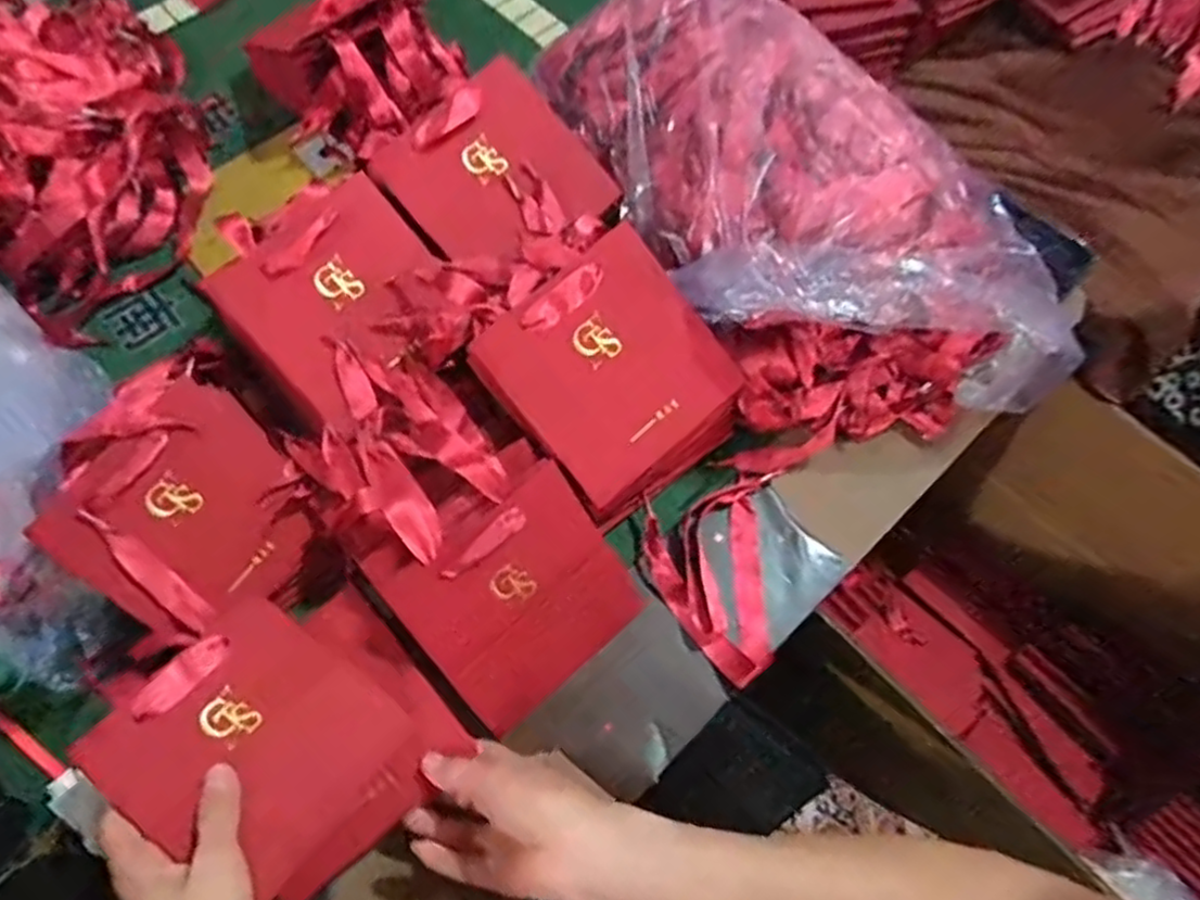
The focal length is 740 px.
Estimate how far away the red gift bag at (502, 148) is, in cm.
55.4
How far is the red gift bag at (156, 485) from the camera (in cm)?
49.4
